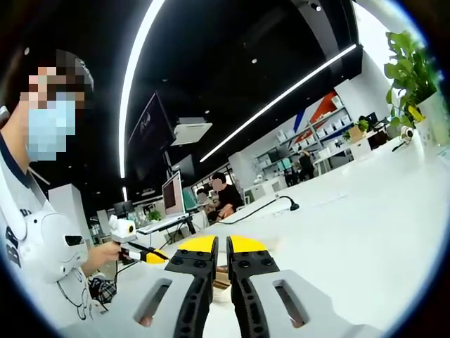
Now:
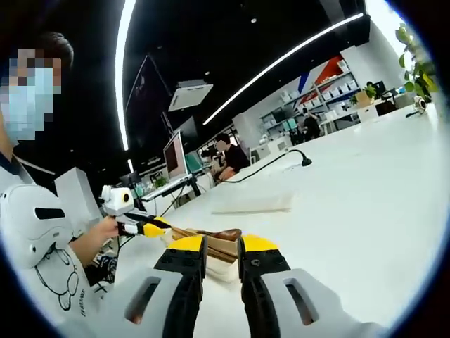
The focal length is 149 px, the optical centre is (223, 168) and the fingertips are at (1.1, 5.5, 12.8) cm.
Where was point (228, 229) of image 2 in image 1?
[222, 265]
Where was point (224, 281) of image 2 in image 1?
[221, 301]
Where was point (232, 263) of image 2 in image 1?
[226, 288]
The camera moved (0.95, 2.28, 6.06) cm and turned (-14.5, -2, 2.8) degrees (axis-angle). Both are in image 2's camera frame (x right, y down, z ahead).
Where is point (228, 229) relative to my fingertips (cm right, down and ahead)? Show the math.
Same point in image 1: (222, 265)
Lens distortion: too large to triangulate
Depth ≈ 25.2 cm
Right of the camera ≈ 1.0 cm
Down from the camera ≈ 11.1 cm
Offset = (right, down, depth) - fingertips = (1.0, 11.1, 25.2) - (1.1, 5.5, 12.8) = (-0.1, 5.6, 12.4) cm
Between the fingers? no
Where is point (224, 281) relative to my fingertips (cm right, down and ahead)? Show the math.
Same point in image 1: (221, 301)
Lens distortion: too large to triangulate
Depth ≈ 13.6 cm
Right of the camera ≈ 0.1 cm
Down from the camera ≈ 13.1 cm
Offset = (right, down, depth) - fingertips = (0.1, 13.1, 13.6) - (1.1, 5.5, 12.8) = (-1.0, 7.6, 0.8) cm
Between the fingers? no
